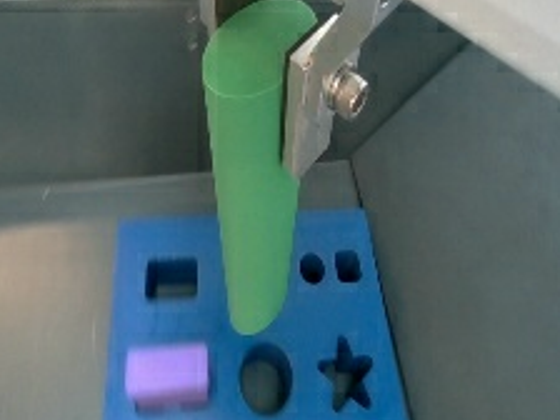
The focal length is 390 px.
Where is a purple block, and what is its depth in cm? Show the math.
Pixel: (158, 376)
Edge pixels: (125, 379), (207, 372)
Size in the image = √((207 − 125)² + (379 − 372)²) = 82 px
True size ≈ 5.3 cm
Depth = focal length × true size ÷ size in the image = 390 × 5.3 ÷ 82 = 25.2 cm
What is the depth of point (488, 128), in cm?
35.2
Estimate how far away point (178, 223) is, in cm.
35.2
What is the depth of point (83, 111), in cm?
37.0
